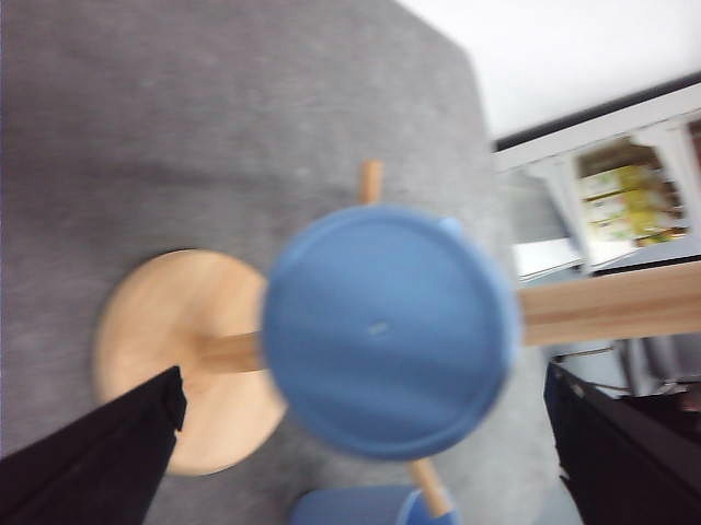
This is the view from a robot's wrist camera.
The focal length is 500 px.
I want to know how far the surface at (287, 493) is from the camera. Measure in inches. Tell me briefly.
Estimated at 15.3 in.
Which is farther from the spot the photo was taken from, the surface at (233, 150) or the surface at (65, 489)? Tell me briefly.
The surface at (233, 150) sits farther back.
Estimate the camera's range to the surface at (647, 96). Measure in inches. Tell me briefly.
The camera is 53.5 in from the surface at (647, 96).
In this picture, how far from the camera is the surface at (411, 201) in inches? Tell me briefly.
Estimated at 25.0 in.
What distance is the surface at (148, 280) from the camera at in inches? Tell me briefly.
Close to 12.5 in.
